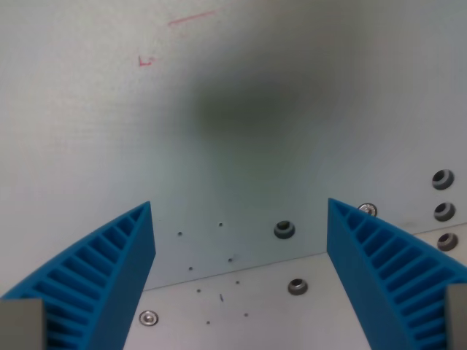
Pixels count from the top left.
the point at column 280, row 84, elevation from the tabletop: 0.0 centimetres.
